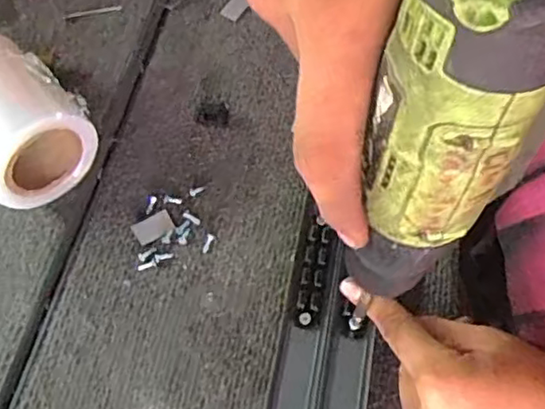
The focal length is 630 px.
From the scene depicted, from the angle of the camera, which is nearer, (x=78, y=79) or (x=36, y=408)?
(x=36, y=408)

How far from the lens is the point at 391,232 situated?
238 mm

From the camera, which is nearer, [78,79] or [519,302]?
[519,302]

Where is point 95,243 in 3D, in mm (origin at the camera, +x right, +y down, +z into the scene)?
(-120, 26, 427)

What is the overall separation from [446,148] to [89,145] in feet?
0.96

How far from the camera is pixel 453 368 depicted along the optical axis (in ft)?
1.02

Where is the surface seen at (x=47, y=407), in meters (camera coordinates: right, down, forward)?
(-0.134, 0.120, 0.374)

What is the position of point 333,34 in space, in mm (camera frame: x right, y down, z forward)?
(19, -54, 202)

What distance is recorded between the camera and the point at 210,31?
1.724 feet

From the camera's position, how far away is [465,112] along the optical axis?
180mm

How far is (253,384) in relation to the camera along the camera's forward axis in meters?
0.39

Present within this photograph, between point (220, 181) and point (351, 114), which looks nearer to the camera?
point (351, 114)

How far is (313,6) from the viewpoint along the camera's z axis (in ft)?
0.65

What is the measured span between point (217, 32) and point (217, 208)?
167 mm

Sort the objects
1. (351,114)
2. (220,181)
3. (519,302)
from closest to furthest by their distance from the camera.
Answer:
(351,114)
(519,302)
(220,181)

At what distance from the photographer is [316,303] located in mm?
392

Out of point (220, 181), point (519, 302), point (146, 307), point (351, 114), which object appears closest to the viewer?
point (351, 114)

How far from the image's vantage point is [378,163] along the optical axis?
0.22 m

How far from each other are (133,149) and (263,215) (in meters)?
0.11

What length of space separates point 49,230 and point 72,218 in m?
0.02

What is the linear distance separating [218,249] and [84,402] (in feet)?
0.42

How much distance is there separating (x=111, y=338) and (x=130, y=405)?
4.4cm

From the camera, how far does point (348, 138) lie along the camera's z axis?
212 millimetres
